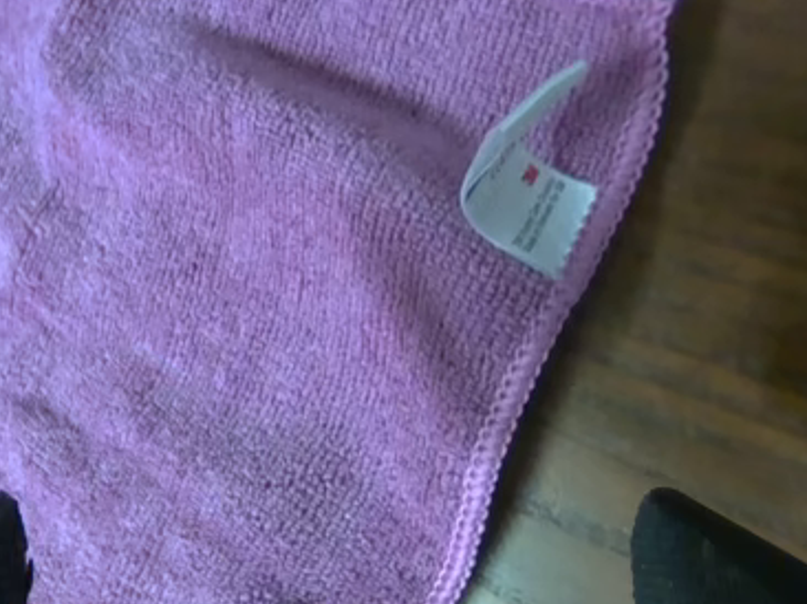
Suppose the arm on whichever side of the frame is closer handles the small white tag at (525, 201). Is that the left-side arm?
no
Which way should the purple cloth at (98, 281) slide to reach the farther side edge of the photo, left or right?
right
Turn this picture through a half turn: is the small white tag at (525, 201) then on the left or right of it?
left
